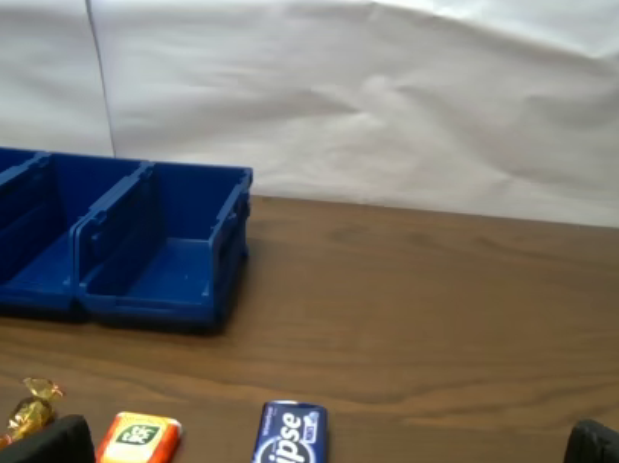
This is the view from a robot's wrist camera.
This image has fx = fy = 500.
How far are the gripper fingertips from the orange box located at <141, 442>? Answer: 21.5 centimeters.
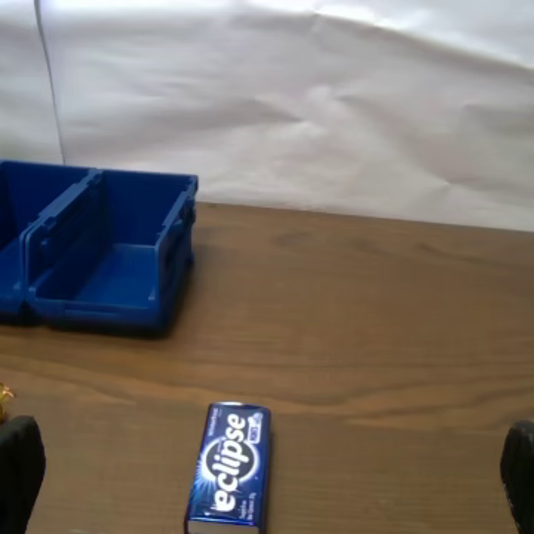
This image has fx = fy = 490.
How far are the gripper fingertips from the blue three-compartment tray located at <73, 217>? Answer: 35.9 centimeters.
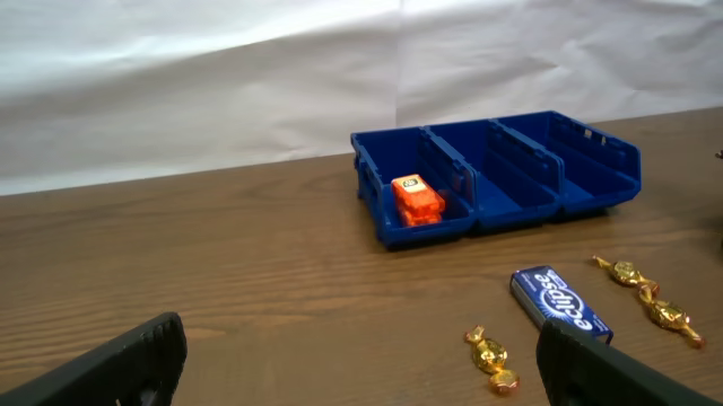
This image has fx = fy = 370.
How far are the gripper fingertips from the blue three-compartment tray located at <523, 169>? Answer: 40.8 centimeters.
